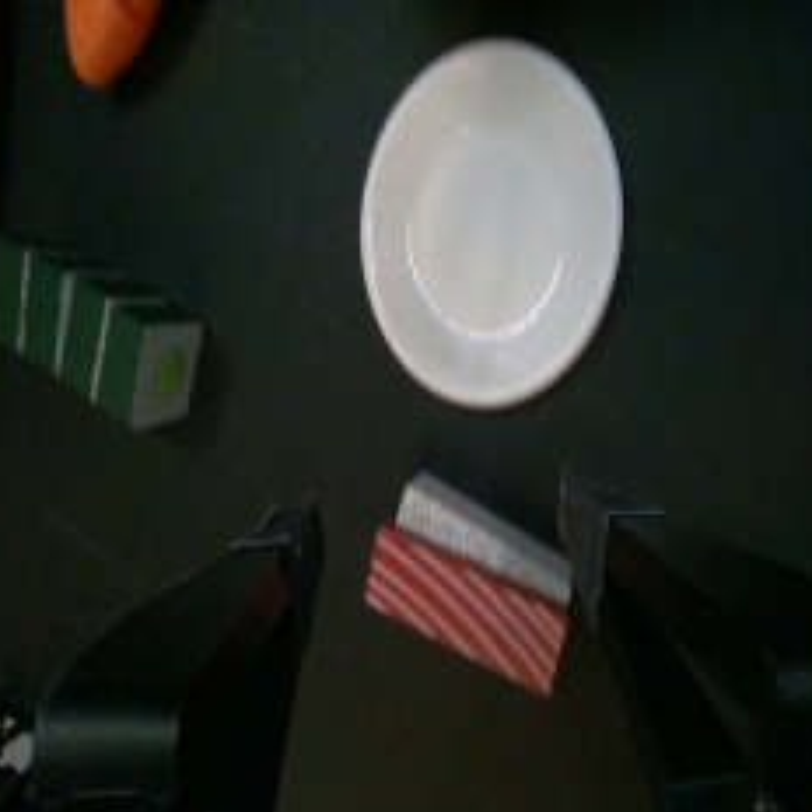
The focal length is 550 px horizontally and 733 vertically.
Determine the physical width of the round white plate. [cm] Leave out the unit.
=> 9.4
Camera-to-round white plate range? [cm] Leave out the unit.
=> 19.9
